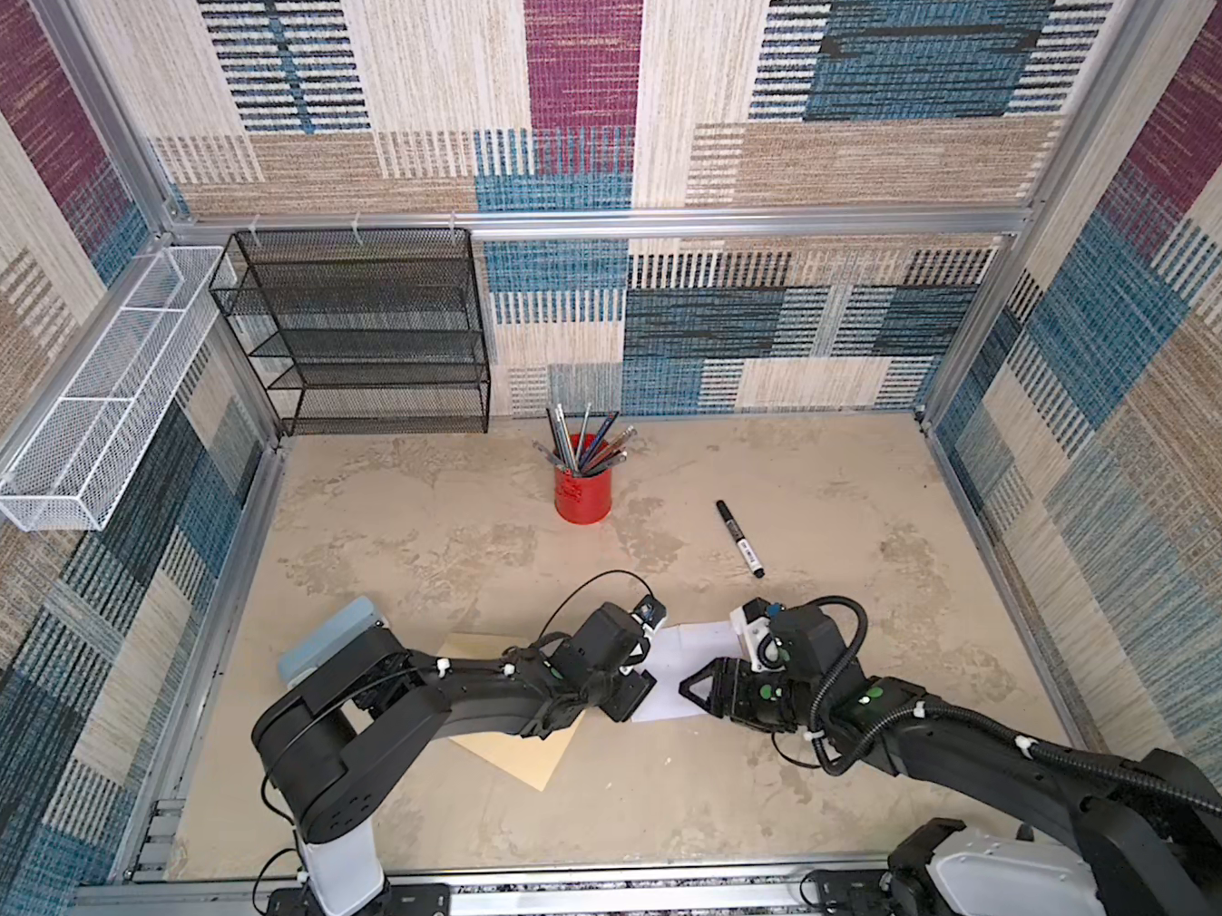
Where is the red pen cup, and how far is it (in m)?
(581, 497), 1.036 m
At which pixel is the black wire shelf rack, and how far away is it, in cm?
(344, 330), 110.5 cm
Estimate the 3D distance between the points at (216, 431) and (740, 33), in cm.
92.9
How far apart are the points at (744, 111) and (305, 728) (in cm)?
84.0
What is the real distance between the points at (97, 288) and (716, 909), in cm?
101.7
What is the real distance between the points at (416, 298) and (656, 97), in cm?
45.7
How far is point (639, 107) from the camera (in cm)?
85.2
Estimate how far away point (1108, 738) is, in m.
0.874
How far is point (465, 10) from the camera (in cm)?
75.9
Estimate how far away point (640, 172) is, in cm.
92.2
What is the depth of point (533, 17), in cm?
76.7
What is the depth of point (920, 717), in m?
0.603
